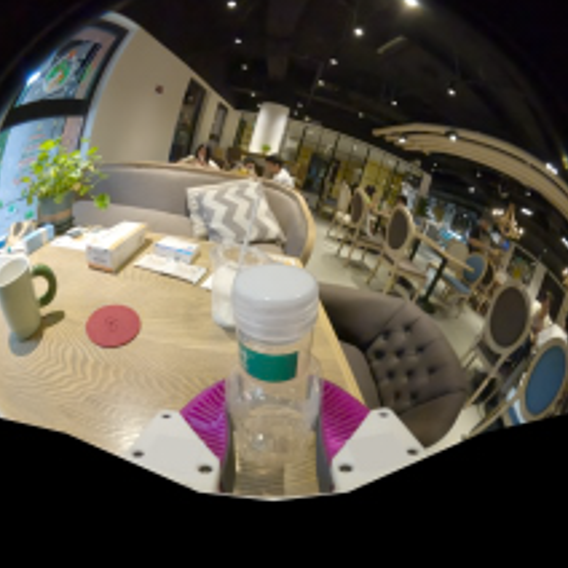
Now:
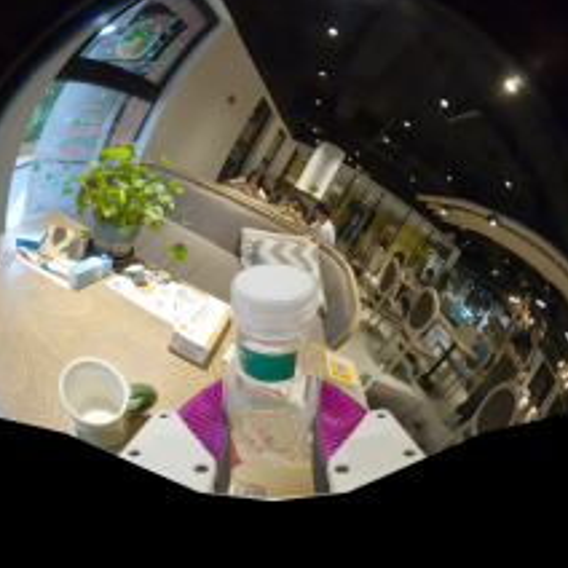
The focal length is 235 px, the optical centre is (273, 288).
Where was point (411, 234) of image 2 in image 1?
[377, 170]
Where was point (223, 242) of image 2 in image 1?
[172, 208]
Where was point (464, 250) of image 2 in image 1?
[435, 174]
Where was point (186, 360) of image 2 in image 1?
[100, 270]
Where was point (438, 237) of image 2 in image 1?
[404, 167]
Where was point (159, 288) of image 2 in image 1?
[91, 235]
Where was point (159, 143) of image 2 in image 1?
[100, 147]
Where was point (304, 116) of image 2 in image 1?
[239, 85]
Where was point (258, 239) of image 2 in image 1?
[200, 192]
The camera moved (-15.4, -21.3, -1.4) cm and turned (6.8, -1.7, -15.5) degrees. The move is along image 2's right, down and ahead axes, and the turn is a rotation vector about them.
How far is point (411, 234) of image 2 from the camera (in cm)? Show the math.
In image 1: (377, 170)
Lens distortion: too large to triangulate
Estimated depth ≈ 567.8 cm
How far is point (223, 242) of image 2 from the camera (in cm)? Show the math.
In image 1: (172, 208)
Lens distortion: too large to triangulate
Estimated depth ≈ 146.9 cm
